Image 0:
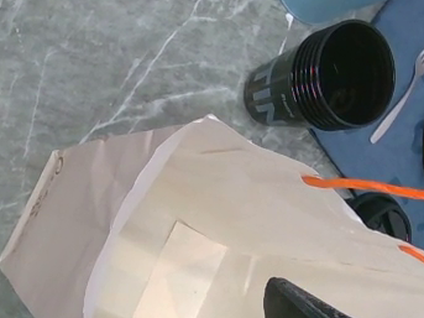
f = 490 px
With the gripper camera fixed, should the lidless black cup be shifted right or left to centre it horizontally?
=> left
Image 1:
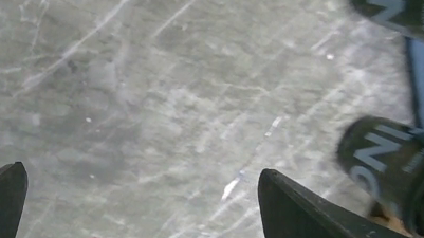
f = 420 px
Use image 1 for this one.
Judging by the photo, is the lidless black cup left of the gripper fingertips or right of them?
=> right
